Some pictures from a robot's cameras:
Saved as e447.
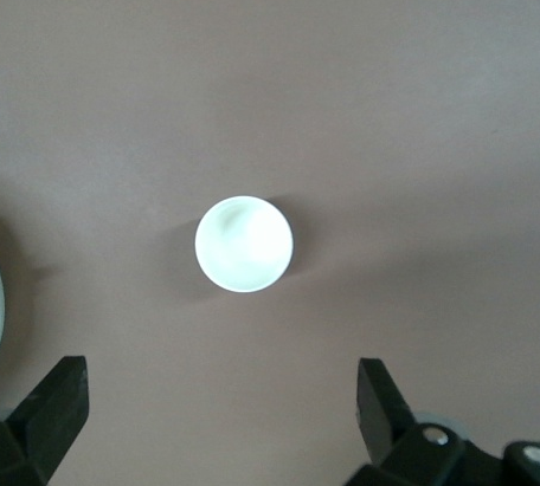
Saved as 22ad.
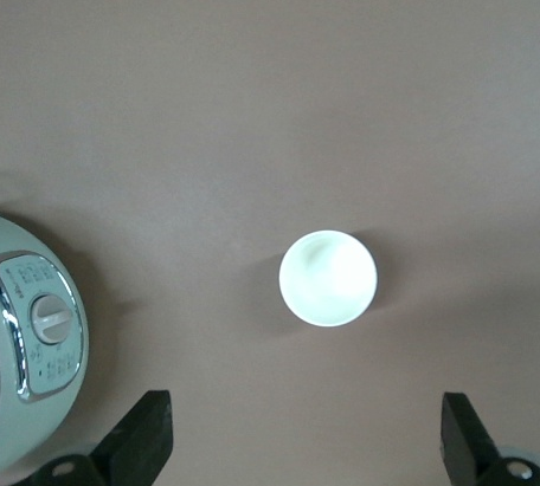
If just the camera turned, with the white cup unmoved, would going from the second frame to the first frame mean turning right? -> yes
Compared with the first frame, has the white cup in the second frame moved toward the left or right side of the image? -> right
